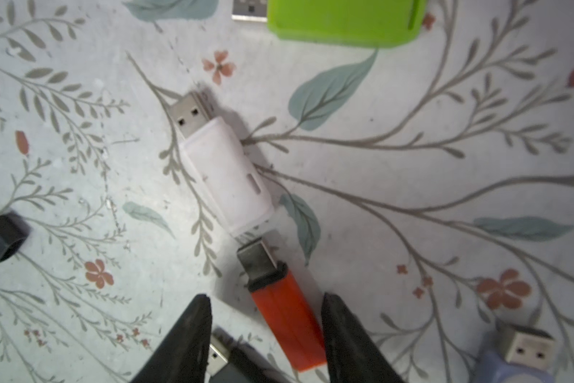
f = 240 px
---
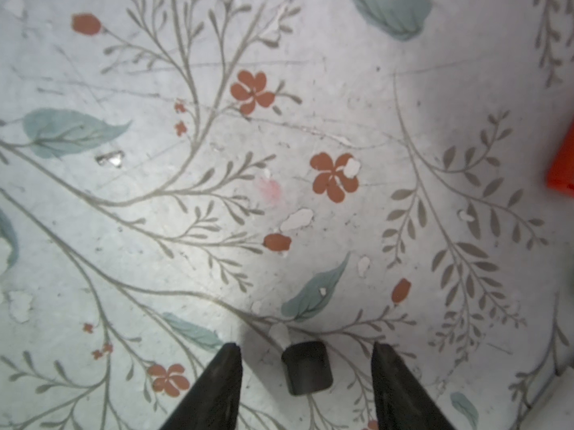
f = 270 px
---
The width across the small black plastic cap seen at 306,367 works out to 1.6 cm.
